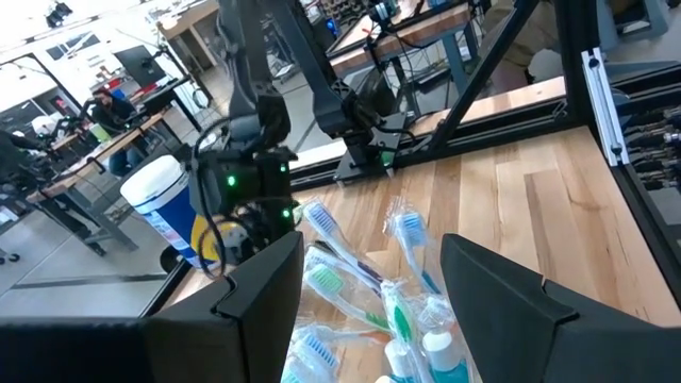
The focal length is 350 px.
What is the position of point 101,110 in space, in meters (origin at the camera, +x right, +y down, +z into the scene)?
(-2.483, -0.864, 3.511)

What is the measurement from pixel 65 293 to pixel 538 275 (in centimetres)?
397.7

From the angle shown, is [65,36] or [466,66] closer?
[466,66]

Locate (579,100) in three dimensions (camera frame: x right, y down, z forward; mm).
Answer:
(336, -133, 484)

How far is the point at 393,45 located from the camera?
1.513 metres

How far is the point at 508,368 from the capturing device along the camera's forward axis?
2.84 inches

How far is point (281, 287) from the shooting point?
0.265 feet

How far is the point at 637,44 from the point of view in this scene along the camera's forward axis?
2.086 meters

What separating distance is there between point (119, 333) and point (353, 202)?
0.600 m

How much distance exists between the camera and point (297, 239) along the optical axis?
0.322 ft

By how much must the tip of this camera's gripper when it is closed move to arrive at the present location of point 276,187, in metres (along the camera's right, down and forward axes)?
(-0.094, -0.027, 0.326)

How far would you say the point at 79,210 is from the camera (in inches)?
124.70

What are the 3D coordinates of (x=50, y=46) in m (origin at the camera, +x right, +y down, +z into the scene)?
(-3.299, -1.668, 3.848)

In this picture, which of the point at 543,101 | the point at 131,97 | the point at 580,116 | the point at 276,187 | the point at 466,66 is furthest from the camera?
the point at 131,97

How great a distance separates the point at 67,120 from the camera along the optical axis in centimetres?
346.8

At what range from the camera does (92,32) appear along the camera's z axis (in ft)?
13.301

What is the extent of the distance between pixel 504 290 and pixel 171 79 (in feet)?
14.990

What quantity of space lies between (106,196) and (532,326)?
3998 mm

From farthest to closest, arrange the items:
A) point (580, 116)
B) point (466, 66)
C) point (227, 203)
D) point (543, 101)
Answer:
point (466, 66) > point (543, 101) > point (580, 116) > point (227, 203)

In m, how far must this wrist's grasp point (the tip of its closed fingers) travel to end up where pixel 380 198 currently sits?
0.497

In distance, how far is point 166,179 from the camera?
1.925ft

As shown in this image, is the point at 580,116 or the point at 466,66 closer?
the point at 580,116

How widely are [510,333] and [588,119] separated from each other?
54.8 cm

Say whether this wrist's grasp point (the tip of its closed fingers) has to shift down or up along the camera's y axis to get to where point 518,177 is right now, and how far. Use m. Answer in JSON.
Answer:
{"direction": "up", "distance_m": 0.043}

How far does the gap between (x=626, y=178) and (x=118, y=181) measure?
4.032 metres

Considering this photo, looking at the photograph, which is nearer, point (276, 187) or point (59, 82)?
point (276, 187)

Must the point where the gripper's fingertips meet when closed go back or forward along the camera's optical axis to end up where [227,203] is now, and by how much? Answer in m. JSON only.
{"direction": "forward", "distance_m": 0.278}
